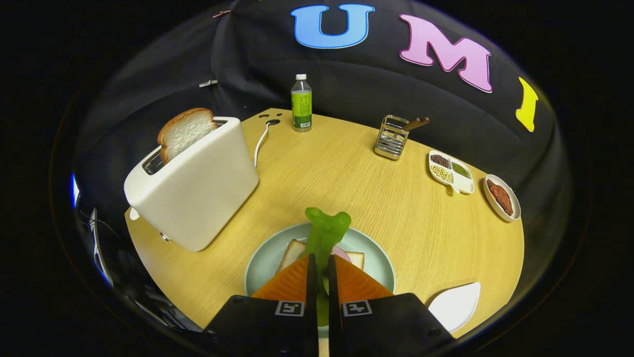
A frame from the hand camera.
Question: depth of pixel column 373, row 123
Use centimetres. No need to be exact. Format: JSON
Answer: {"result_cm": 62}

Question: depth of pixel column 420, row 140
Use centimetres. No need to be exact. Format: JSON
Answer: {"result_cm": 57}

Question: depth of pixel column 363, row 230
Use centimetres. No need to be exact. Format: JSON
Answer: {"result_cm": 27}

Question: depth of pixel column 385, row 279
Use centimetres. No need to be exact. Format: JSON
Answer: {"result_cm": 18}

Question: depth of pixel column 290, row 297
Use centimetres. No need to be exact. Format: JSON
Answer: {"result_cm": 7}

